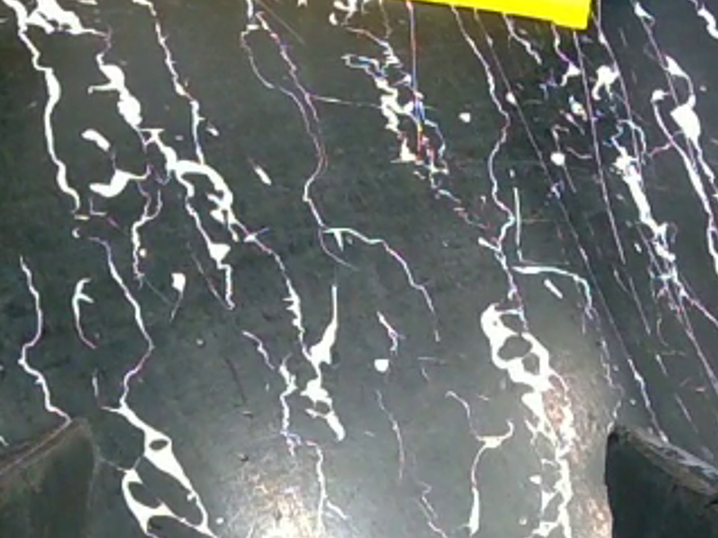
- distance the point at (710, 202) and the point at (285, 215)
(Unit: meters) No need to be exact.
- ~0.22 meters
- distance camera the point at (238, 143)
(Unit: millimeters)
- ~381 millimeters
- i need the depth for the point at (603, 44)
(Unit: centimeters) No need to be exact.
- ~45 centimeters
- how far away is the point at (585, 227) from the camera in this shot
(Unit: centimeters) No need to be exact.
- ~42 centimeters
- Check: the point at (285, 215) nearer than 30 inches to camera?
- Yes
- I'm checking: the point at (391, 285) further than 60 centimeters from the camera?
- No
